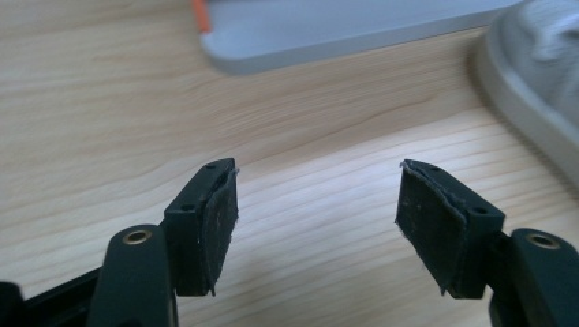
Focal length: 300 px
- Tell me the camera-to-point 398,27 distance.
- The camera is separated from point 398,27 by 200 mm.
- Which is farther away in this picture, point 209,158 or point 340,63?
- Of point 209,158 and point 340,63, the one sitting further away is point 340,63.
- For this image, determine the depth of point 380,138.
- Seen from the camera, point 380,138 lies at a depth of 160 mm.
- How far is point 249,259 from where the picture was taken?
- The range from the camera to point 249,259 is 125 mm.
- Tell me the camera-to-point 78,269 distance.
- The camera sees point 78,269 at a depth of 121 mm.
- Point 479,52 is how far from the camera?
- The camera is separated from point 479,52 by 181 mm.
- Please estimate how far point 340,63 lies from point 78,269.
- distance from point 340,63 to point 78,269 is roughly 177 mm
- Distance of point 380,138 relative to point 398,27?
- Measured in 3D, the distance from point 398,27 to point 380,138 is 91 mm.
